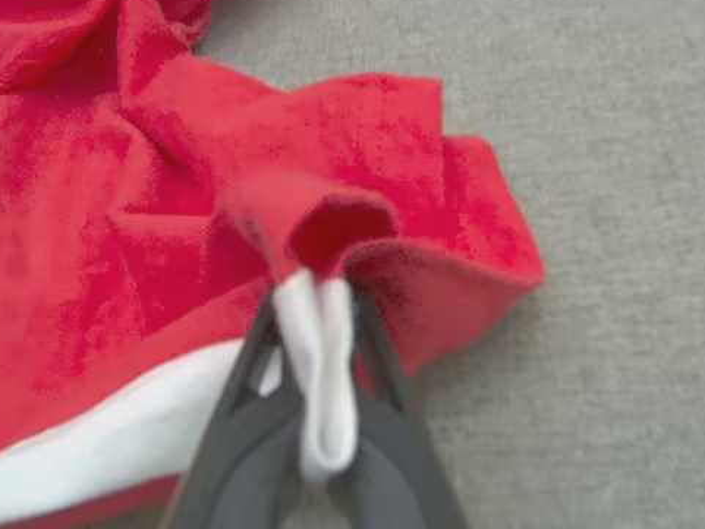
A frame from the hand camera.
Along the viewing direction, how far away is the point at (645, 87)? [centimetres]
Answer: 17.2 cm
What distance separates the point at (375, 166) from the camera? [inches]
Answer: 5.5 in
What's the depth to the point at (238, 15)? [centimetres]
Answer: 24.1 cm
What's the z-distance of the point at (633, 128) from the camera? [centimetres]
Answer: 16.3 cm
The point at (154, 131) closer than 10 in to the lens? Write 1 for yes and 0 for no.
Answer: 1
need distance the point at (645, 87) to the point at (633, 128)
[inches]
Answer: 0.6 in
